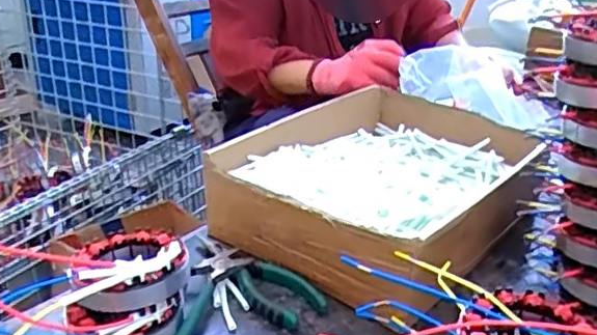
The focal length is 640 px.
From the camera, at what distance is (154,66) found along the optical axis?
1.422 m

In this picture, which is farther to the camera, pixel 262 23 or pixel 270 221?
pixel 262 23

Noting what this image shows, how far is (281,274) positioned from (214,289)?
0.063 meters

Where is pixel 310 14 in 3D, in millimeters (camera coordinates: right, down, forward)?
(23, -282, 1169)

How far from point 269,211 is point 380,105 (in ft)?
0.948

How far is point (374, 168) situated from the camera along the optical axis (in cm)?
67.5

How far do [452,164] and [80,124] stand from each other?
4.064ft

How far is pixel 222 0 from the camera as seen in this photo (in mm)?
1079

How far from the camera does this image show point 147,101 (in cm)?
145.7

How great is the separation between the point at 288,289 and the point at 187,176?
87.2 cm

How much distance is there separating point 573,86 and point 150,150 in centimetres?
102.8

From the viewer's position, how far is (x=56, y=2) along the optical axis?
4.992 ft

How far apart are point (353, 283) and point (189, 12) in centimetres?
93.0

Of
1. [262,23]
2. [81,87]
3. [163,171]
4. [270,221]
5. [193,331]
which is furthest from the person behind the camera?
[81,87]

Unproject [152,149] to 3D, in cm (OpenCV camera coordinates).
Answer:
(-30.7, -3.7, 136.2)

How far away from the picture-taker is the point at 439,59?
0.803 metres

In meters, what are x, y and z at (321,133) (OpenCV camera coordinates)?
(0.026, -0.040, 0.739)

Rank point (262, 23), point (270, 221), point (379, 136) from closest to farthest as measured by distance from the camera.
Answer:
point (270, 221) < point (379, 136) < point (262, 23)

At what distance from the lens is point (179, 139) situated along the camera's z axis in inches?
53.78

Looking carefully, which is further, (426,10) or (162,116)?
(162,116)

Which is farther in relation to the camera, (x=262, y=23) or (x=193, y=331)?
(x=262, y=23)

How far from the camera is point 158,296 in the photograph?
47.5 centimetres

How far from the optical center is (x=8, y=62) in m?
1.683
